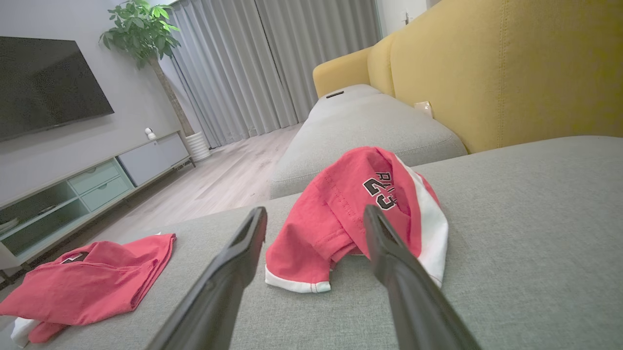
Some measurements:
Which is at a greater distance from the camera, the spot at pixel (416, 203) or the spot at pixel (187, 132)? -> The spot at pixel (187, 132).
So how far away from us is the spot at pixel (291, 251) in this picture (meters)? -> 0.24 meters or so.
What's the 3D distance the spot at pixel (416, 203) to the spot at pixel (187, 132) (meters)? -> Around 3.78 meters.
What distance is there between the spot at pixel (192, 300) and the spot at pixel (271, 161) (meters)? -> Best guess: 2.23 meters.
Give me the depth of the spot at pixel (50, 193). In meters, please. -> Close to 1.64 meters.
